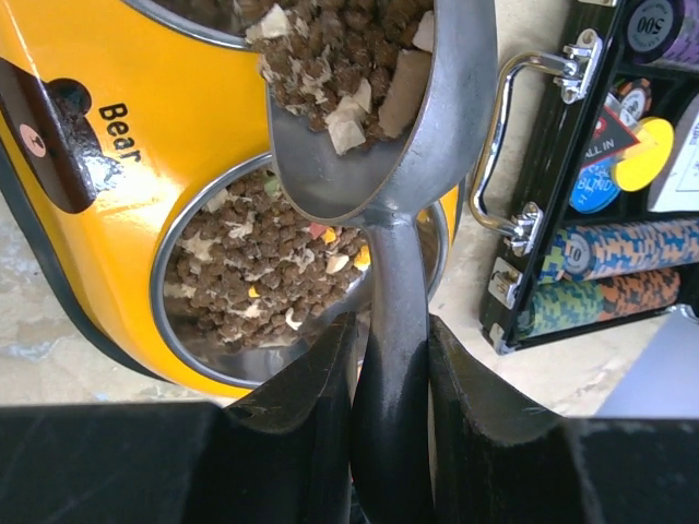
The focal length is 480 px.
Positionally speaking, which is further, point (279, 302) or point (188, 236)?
point (279, 302)

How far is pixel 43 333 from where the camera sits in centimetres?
24.4

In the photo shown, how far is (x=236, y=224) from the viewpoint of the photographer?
0.201 metres

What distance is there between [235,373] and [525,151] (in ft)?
0.699

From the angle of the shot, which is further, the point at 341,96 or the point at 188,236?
the point at 188,236

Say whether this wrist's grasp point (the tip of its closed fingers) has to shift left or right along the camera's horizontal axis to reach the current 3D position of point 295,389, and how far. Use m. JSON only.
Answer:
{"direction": "left", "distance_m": 0.023}

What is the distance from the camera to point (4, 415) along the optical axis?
0.036m

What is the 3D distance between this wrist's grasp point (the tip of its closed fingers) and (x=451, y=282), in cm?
19.2

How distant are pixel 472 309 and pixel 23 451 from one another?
0.339 metres

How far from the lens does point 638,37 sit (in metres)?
0.238

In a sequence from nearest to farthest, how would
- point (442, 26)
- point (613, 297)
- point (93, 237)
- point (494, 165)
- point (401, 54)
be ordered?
point (442, 26) < point (401, 54) < point (93, 237) < point (494, 165) < point (613, 297)

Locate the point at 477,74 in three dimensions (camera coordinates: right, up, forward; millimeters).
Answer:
(30, 44, 109)

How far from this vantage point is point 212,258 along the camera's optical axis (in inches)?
8.33

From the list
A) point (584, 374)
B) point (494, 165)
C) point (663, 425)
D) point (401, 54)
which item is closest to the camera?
point (663, 425)

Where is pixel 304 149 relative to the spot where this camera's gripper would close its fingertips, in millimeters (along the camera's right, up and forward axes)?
(-27, 66, 13)

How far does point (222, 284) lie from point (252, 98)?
86 millimetres

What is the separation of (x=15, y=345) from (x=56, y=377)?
27 millimetres

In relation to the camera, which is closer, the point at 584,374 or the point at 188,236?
the point at 188,236

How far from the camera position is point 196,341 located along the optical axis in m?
0.230

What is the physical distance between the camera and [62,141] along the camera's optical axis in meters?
0.163

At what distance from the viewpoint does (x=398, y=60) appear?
0.135 metres

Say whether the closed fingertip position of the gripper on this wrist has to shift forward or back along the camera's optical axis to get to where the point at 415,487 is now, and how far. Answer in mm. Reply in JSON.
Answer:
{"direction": "back", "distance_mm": 43}

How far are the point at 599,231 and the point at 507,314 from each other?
0.085 m

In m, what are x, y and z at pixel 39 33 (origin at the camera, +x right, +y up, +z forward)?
(-0.089, 0.066, 0.146)

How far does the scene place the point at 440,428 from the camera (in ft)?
0.306

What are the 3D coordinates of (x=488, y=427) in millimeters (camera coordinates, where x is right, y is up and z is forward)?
(19, -23, 64)

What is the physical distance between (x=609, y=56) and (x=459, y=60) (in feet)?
0.585
